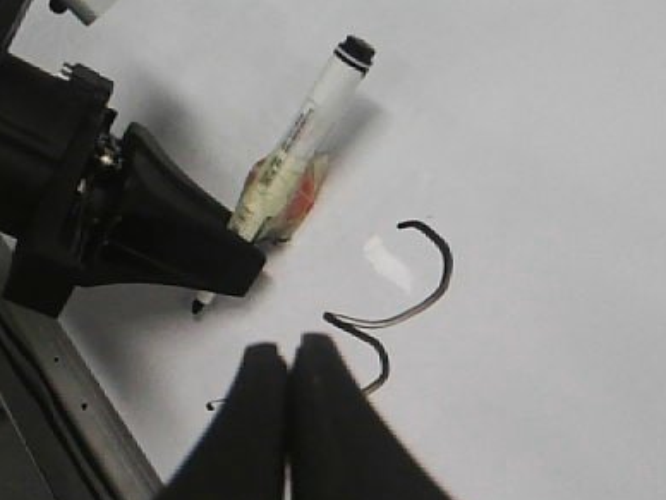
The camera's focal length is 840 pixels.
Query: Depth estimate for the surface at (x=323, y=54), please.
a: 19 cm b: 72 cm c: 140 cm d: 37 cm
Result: d
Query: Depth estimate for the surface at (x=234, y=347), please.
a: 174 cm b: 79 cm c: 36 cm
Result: c
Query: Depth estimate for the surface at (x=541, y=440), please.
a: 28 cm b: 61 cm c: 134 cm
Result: a
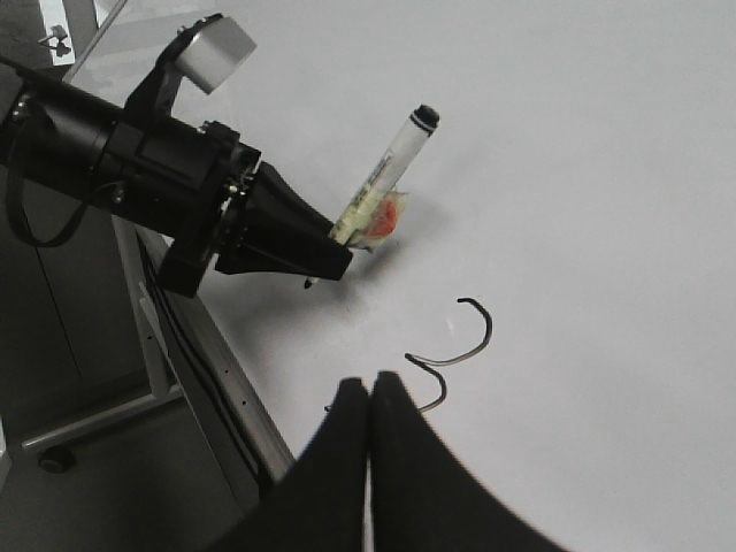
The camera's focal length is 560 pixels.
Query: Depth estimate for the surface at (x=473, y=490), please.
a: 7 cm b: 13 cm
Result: a
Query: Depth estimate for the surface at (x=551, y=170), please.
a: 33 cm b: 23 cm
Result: a
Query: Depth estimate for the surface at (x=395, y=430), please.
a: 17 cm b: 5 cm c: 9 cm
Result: c
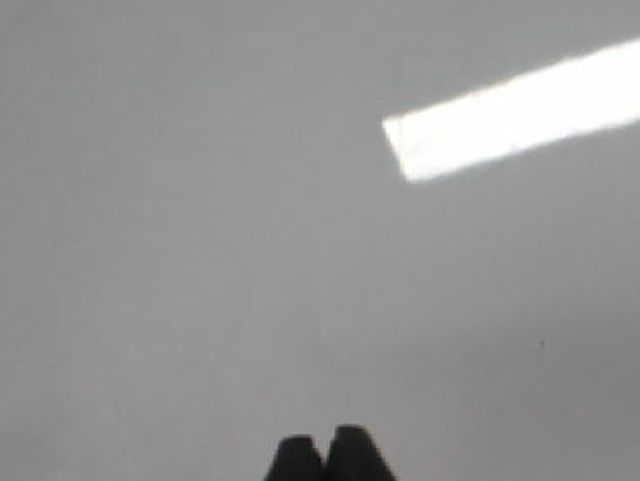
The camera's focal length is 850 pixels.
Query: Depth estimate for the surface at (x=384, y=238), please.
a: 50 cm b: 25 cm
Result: b
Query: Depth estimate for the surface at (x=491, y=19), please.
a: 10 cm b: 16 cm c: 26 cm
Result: c
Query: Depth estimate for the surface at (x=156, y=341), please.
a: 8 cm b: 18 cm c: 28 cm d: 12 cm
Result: c
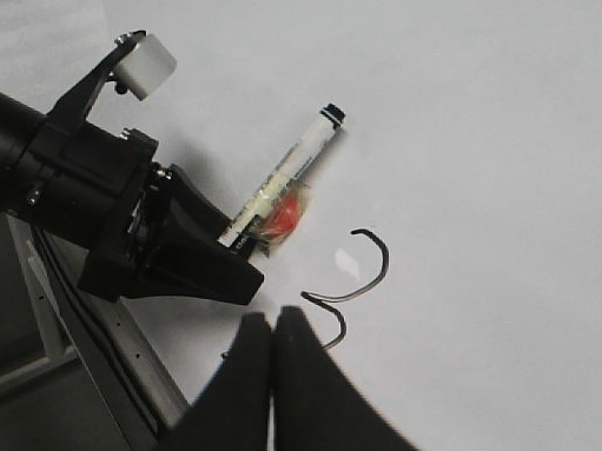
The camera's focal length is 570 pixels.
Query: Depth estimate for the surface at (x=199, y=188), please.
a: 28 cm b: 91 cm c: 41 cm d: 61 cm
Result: c
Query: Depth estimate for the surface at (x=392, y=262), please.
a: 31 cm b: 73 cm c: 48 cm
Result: a
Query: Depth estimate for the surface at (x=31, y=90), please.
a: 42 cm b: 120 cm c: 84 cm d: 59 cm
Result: d
